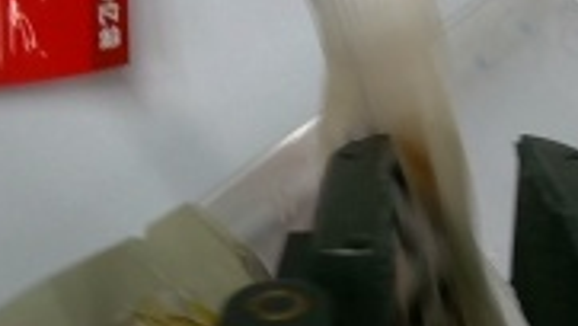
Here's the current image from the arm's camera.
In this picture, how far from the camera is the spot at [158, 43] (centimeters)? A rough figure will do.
26 cm
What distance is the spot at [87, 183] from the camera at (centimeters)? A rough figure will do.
25 cm
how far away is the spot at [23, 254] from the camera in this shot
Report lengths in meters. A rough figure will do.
0.24 m
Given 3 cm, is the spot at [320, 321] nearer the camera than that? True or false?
false
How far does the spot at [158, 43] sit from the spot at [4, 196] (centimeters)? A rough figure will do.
7 cm
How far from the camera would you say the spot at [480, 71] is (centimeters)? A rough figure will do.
26 cm
